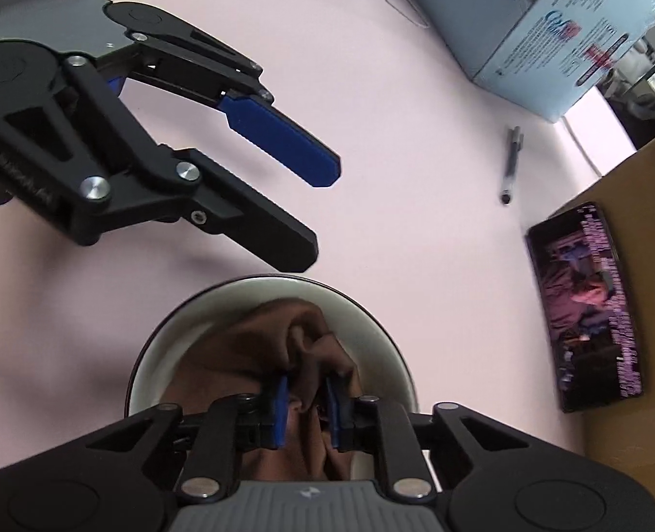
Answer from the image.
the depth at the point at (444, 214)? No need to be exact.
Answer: Seen from the camera, the point at (444, 214) lies at a depth of 26 cm.
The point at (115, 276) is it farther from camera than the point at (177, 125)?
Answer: no
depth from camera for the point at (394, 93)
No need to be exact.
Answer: Seen from the camera, the point at (394, 93) lies at a depth of 31 cm.
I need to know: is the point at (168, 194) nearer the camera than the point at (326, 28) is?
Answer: yes
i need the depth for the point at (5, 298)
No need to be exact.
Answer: The camera sees the point at (5, 298) at a depth of 14 cm.
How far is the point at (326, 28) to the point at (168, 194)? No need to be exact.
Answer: The point at (326, 28) and the point at (168, 194) sit about 34 cm from each other.
